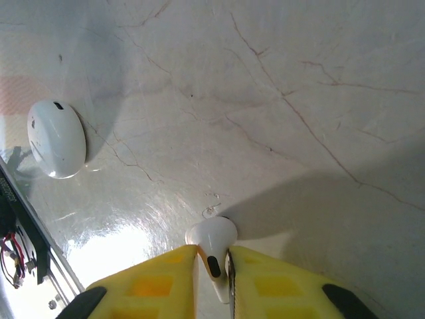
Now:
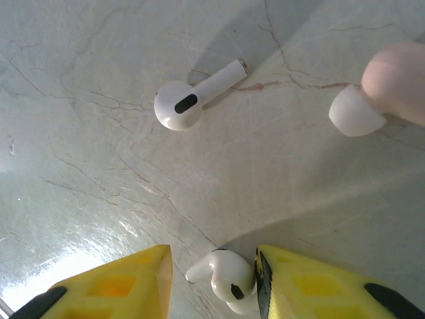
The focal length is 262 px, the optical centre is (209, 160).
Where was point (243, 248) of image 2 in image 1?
moved
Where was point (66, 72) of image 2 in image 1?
out of view
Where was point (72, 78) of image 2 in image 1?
out of view
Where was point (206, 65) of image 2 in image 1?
out of view
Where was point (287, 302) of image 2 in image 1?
on the gripper
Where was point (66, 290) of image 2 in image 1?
on the gripper
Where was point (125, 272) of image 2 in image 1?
on the gripper
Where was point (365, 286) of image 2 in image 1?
on the gripper
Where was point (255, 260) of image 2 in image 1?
on the gripper
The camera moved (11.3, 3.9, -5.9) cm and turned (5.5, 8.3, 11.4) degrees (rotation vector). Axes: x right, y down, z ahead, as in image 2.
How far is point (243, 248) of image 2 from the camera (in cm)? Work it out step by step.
Same point in image 1: it moved, so can't triangulate
Depth ≈ 9.6 cm
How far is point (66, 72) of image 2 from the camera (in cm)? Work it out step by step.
Same point in image 1: out of view, so can't triangulate
Depth ≈ 11.9 cm
